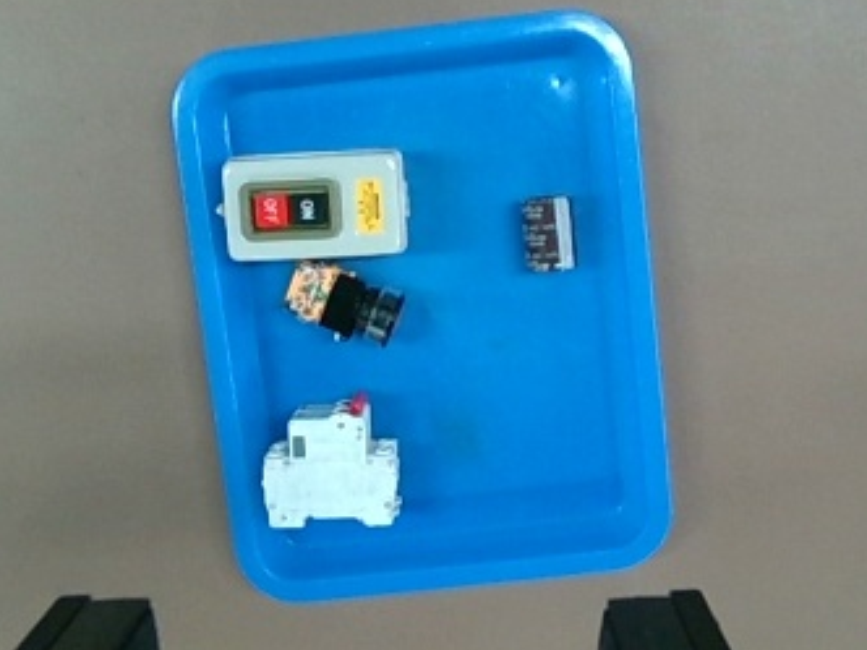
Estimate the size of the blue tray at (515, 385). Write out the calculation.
Real span ≈ 32.6 cm
Edges: (394, 33), (458, 583)
Span in the image = sqrt((458 - 394)^2 + (583 - 33)^2) = 554 px
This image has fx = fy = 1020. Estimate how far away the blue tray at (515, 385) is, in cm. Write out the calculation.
Distance = focal length * real span / span in the image = 1020 * 32.6 / 554 = 60.0 cm
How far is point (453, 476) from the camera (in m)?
0.628
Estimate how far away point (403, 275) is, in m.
0.611
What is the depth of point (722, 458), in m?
0.625
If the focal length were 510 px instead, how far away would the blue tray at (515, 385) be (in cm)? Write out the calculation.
Distance = focal length * real span / span in the image = 510 * 32.6 / 554 = 30.0 cm
